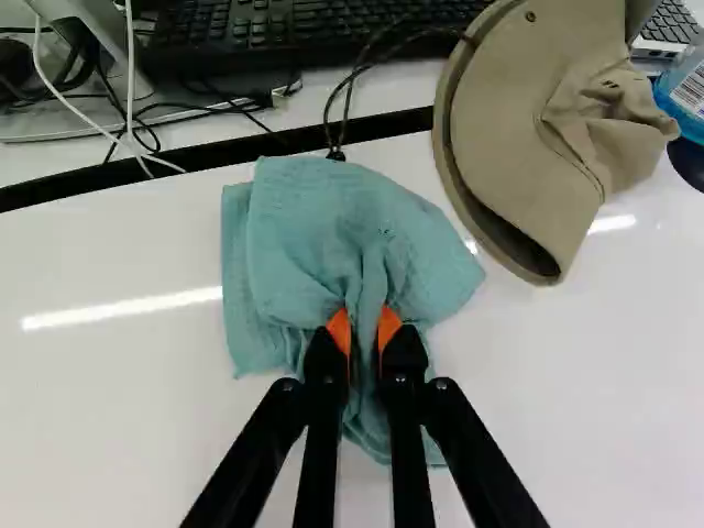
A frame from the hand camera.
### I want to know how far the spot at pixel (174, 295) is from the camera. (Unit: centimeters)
I'd estimate 21.8 cm.

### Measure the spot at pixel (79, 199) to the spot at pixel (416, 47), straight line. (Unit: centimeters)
roughly 37.2 cm

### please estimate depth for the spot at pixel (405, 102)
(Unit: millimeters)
It's roughly 276 mm from the lens.

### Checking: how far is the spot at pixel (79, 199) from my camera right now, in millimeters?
Roughly 245 mm.

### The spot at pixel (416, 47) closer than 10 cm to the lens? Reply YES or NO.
NO

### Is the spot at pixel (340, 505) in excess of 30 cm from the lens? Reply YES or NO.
NO

